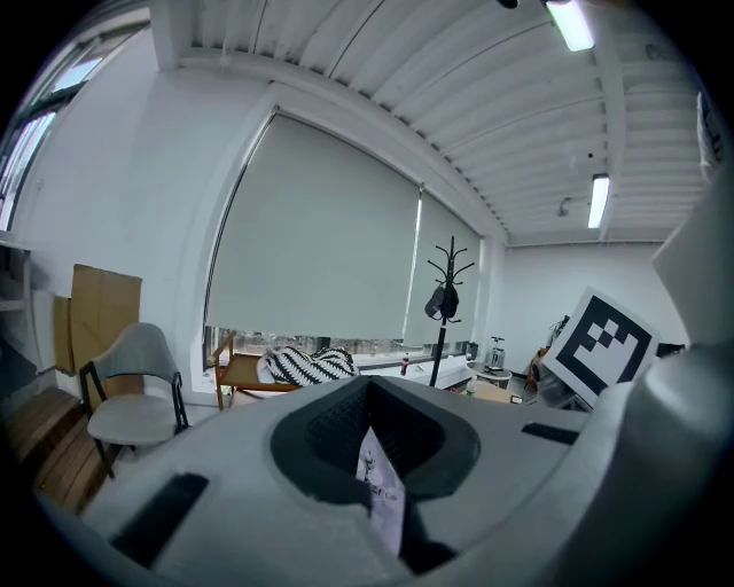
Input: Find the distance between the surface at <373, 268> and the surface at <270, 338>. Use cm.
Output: 108.5 cm.
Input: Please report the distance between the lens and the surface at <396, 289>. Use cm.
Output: 177.6 cm.
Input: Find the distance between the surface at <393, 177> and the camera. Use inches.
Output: 67.3 in.
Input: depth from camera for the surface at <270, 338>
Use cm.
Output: 126.9 cm.
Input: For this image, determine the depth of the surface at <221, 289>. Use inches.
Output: 38.0 in.
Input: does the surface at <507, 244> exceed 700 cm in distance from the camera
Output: No.
